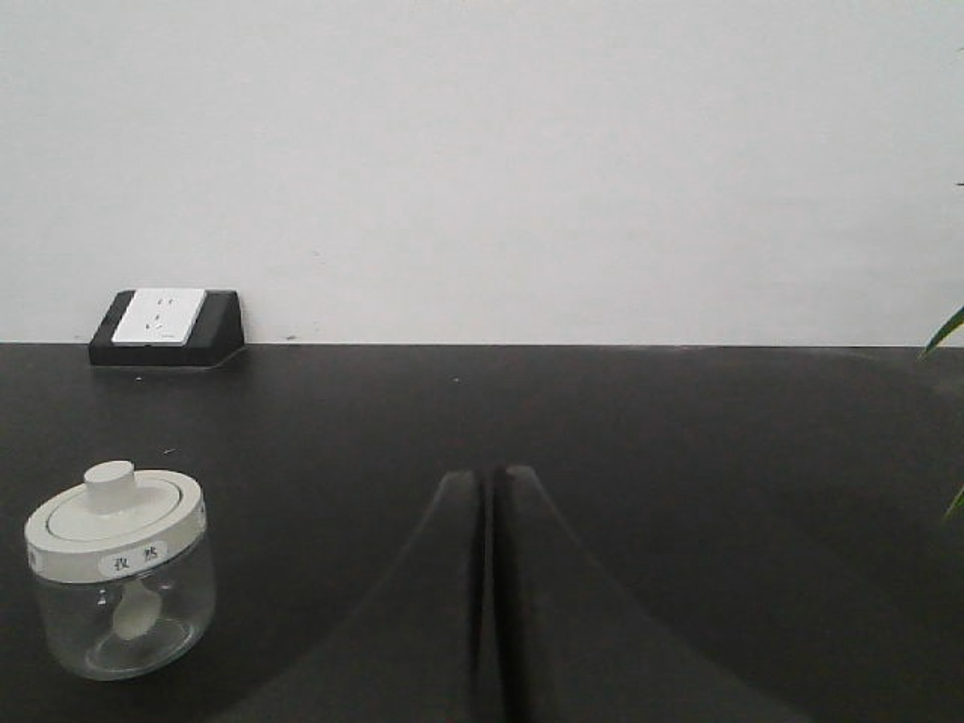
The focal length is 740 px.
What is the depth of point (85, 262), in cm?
92.1
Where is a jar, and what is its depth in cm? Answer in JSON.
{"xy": [119, 589], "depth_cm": 35.4}
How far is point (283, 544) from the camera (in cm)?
49.6
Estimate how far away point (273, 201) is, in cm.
87.4
